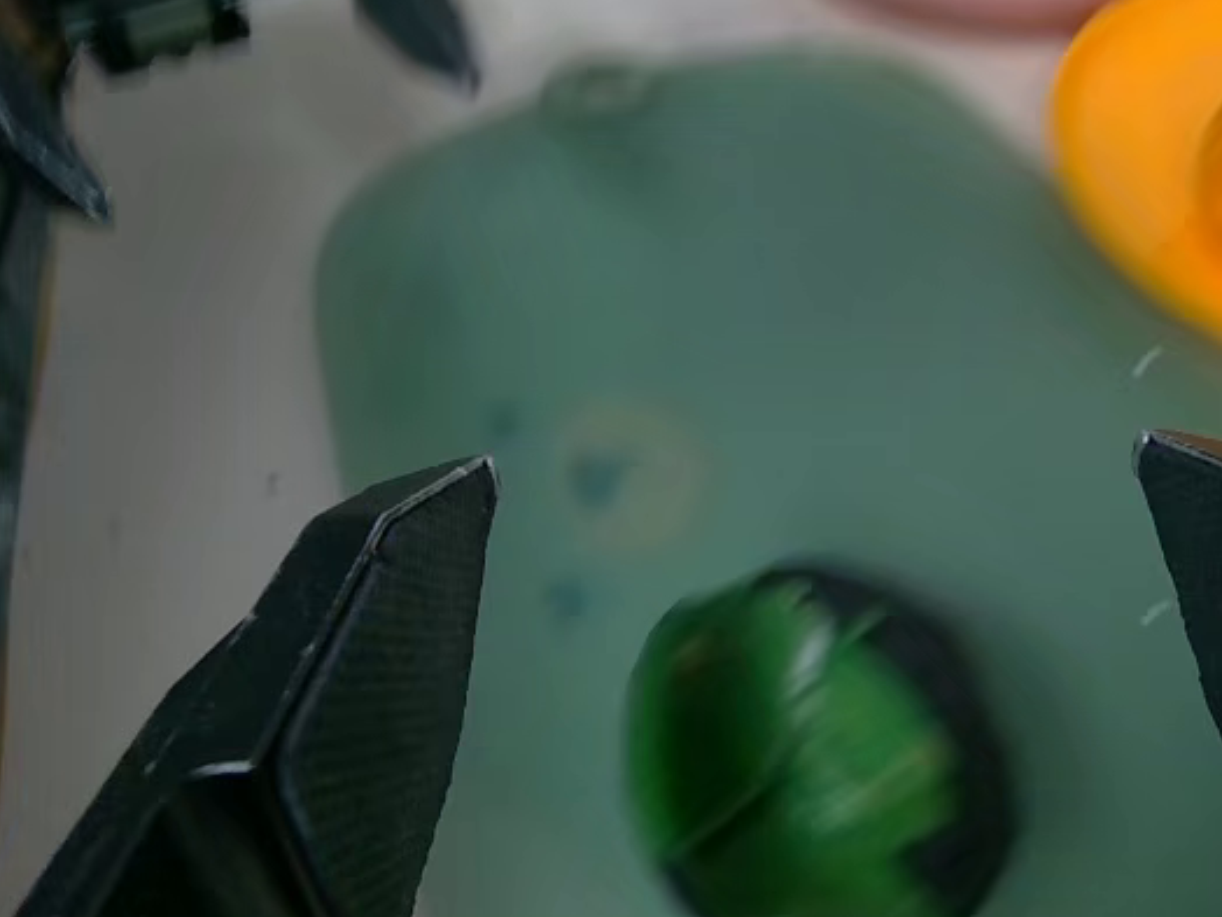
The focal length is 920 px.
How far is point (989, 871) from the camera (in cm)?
12.5
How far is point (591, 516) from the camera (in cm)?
21.1
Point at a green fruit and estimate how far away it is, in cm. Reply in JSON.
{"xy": [819, 766], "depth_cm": 11.7}
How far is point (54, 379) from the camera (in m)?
0.256
